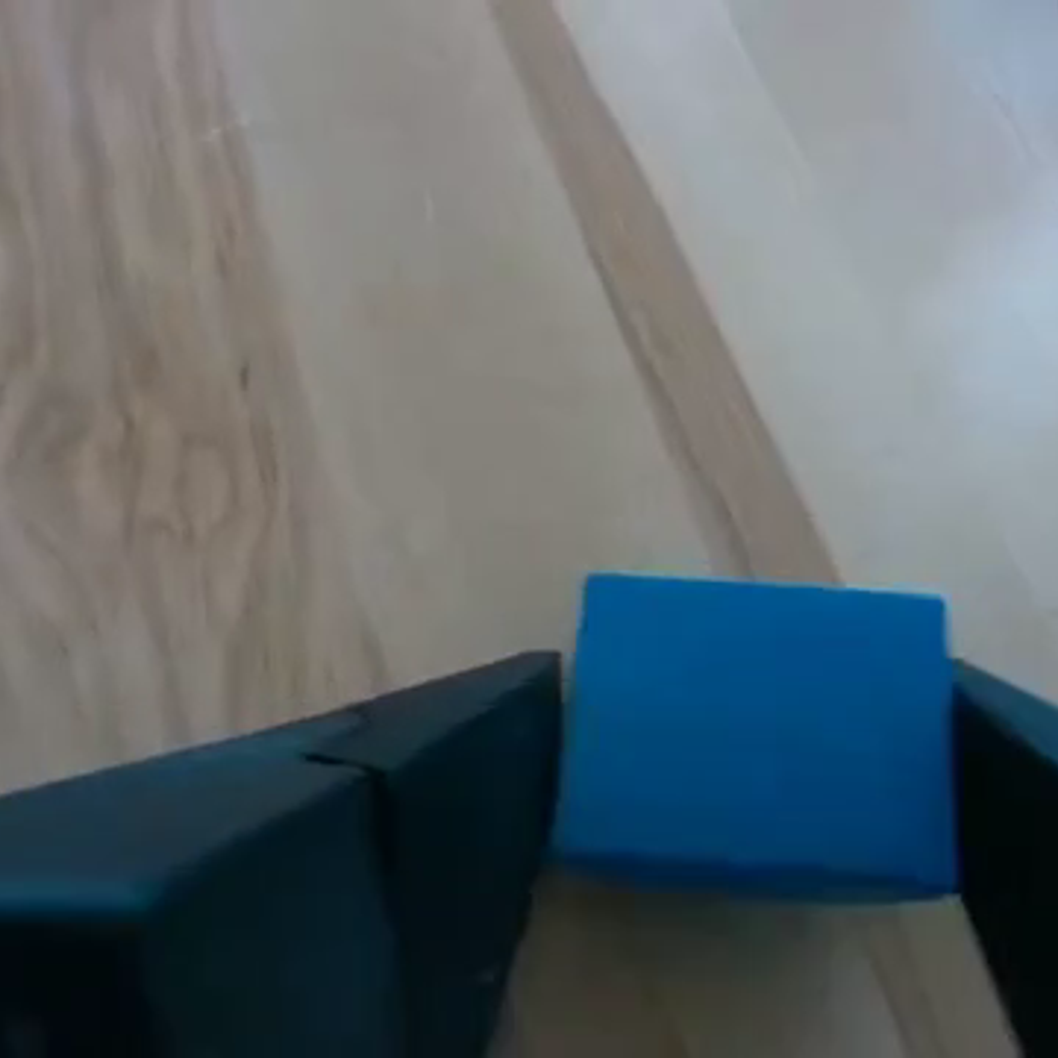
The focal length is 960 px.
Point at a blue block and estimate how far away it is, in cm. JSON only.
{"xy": [756, 739], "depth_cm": 9.3}
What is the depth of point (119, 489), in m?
0.110
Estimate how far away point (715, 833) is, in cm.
8.9
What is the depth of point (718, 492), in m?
0.129
